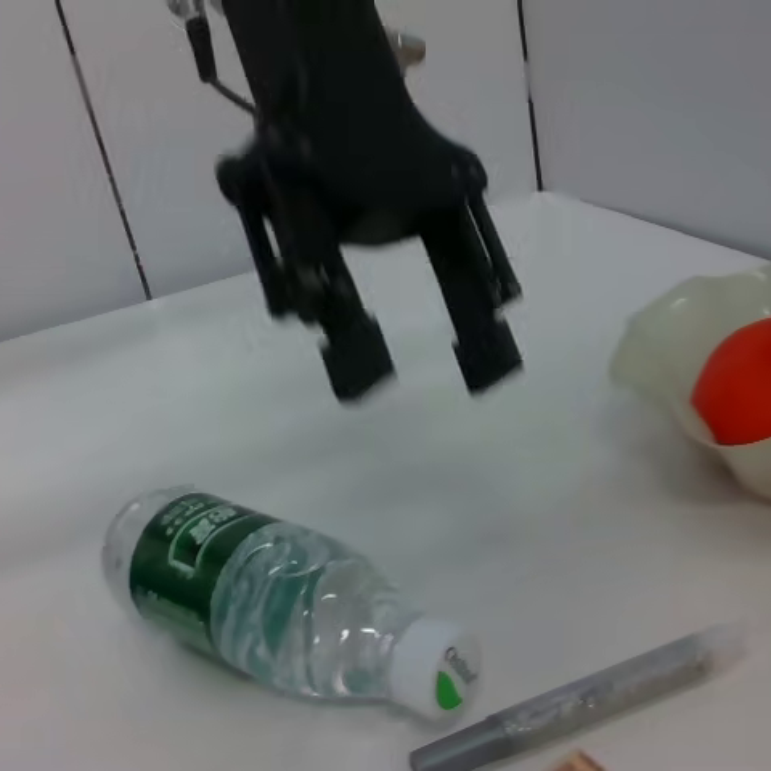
Query: If you push the bottle at pixel (262, 593) toward the centre of the photo, on which side of it are you, left or right?
Result: left
Query: If this photo were flipped left to right, which half would the bottle at pixel (262, 593) appear in, right or left?
Result: right
